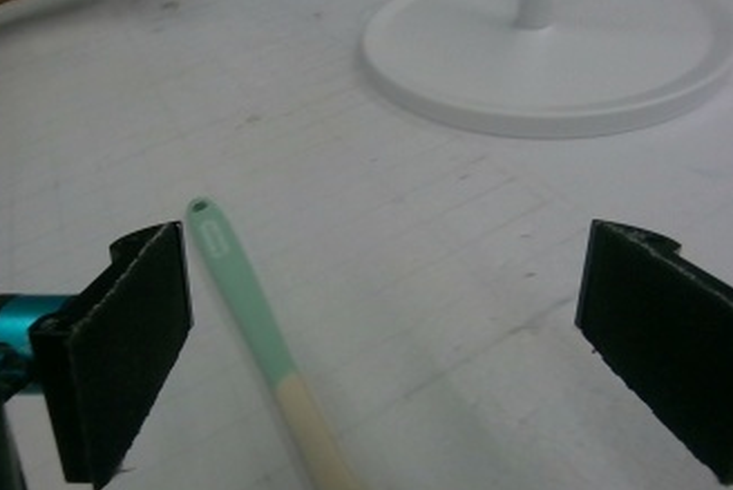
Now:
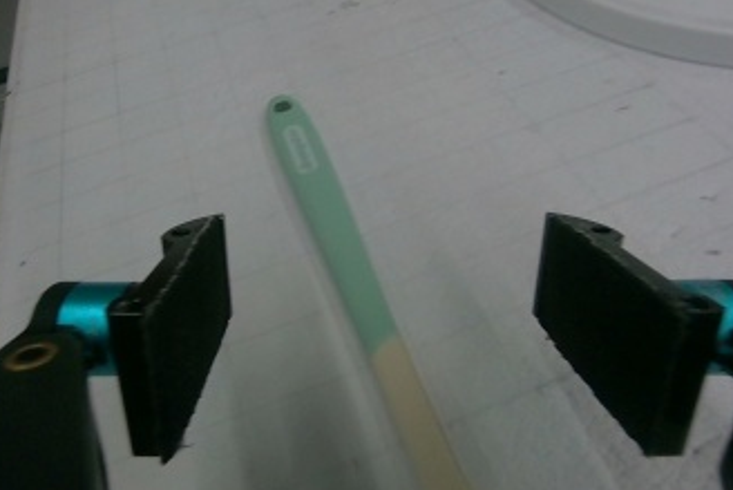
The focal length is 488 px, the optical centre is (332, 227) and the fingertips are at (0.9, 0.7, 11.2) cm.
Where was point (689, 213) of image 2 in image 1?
[513, 248]
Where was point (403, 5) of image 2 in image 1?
[296, 116]
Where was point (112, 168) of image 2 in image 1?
[57, 274]
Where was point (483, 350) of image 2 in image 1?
[365, 373]
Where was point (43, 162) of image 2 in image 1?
out of view
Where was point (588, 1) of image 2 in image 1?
[432, 100]
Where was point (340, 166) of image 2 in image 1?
[248, 248]
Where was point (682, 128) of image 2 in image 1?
[506, 187]
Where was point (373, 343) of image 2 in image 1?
[277, 381]
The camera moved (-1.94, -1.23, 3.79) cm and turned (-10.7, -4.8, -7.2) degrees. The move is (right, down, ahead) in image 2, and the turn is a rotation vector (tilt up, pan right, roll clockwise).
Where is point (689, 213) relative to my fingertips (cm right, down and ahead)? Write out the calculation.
In image 1: (513, 248)
Lens distortion: small
With the camera's turn undone = (513, 248) rotated by (10.7, 4.8, 7.2) degrees = (564, 182)
Disparity in x = 564 − 689 = -125 px
Pixels from centre = 564 − 332 = 232 px
Depth = (focal length × move right − pixels from centre × move ahead) ÷ disparity = (488 × (-1.94) − 232 × 3.79) ÷ (-125) = (-946.72 − 879.28) ÷ (-125) = -1826 ÷ (-125) = 14.6 cm
Right of the camera = (x − centre x) × depth ÷ focal length = (689 − 332) × 14.6 ÷ 488 = 10.7 cm
Down from the camera = (y − centre y) × depth ÷ focal length = (213 − 227) × 14.6 ÷ 488 = -0.4 cm
Offset = (right, down, depth) − fingertips = (10.7, -0.4, 14.6) − (0.9, 0.7, 11.2) = (9.8, -1.1, 3.4) cm
Would closing now pinch that exact spot? no
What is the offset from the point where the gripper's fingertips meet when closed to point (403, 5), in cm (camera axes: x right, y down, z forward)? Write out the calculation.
In image 1: (296, 116)
Lens distortion: small
With the camera's turn undone = (296, 116) rotated by (10.7, 4.8, 7.2) degrees = (357, 14)
Disparity in x = 357 − 403 = -46 px
Pixels from centre = 357 − 332 = 25 px
Depth = (focal length × move right − pixels from centre × move ahead) ÷ disparity = (488 × (-1.94) − 25 × 3.79) ÷ (-46) = (-946.72 − 94.75) ÷ (-46) = -1041.47 ÷ (-46) = 22.6 cm
Right of the camera = (x − centre x) × depth ÷ focal length = (403 − 332) × 22.6 ÷ 488 = 3.3 cm
Down from the camera = (y − centre y) × depth ÷ focal length = (5 − 227) × 22.6 ÷ 488 = -10.3 cm
Offset = (right, down, depth) − fingertips = (3.3, -10.3, 22.6) − (0.9, 0.7, 11.2) = (2.4, -11.0, 11.4) cm
Would closing now pinch that exact spot? no
